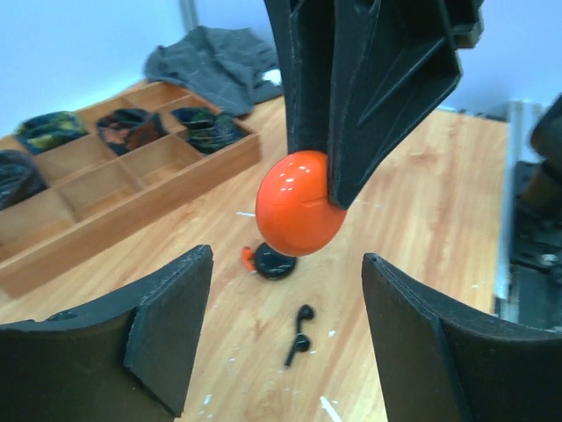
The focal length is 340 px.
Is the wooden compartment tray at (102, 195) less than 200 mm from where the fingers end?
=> no
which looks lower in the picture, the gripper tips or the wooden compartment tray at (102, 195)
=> the gripper tips
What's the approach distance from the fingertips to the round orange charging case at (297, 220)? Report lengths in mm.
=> 9 mm
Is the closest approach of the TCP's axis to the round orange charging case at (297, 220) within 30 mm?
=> yes
